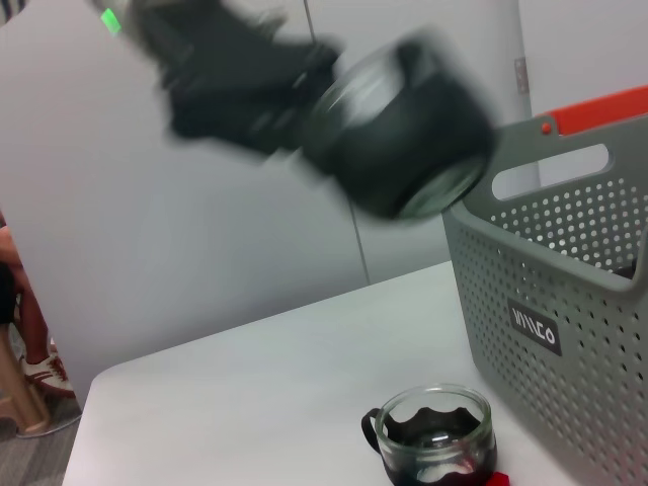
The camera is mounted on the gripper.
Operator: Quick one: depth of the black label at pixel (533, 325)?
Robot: The camera is 36.8 centimetres from the black label at pixel (533, 325).
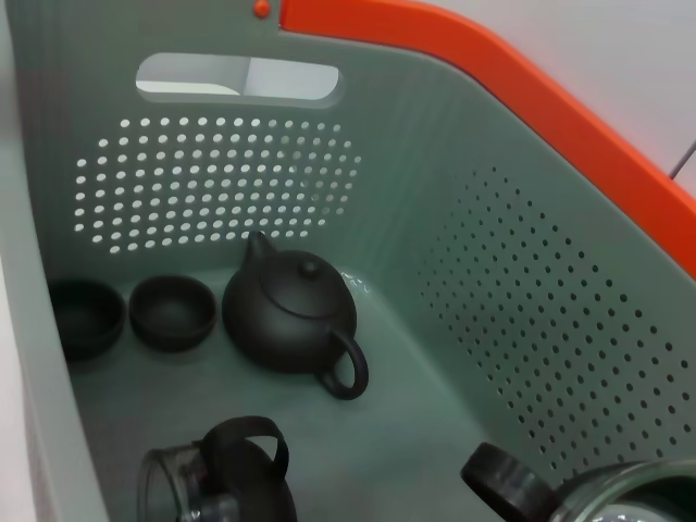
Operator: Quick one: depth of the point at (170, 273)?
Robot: The camera is 40.9 centimetres from the point at (170, 273).
